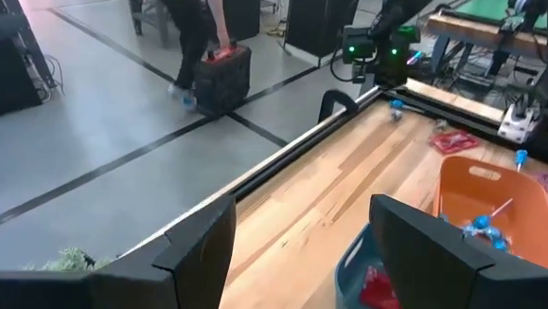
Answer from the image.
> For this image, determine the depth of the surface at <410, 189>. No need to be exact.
approximately 55 centimetres
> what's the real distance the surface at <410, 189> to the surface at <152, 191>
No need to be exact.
approximately 149 centimetres
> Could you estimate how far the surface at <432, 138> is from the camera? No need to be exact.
approximately 68 centimetres
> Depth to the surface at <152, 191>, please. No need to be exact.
approximately 171 centimetres
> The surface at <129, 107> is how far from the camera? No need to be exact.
approximately 242 centimetres
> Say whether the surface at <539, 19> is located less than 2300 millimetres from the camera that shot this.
yes
